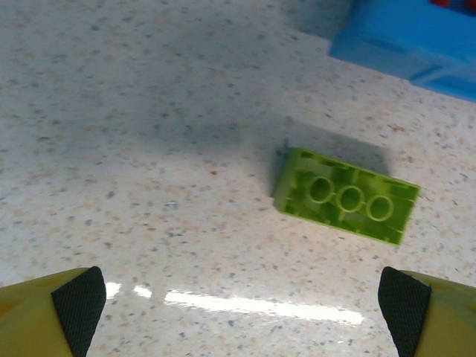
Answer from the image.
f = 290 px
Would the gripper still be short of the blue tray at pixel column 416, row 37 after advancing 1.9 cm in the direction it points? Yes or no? Yes.
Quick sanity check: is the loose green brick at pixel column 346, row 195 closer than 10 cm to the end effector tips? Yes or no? Yes.
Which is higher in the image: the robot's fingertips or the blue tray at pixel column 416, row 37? The blue tray at pixel column 416, row 37.
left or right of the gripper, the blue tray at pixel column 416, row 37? right
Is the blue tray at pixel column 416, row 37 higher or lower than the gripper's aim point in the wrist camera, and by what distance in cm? 7.1 up
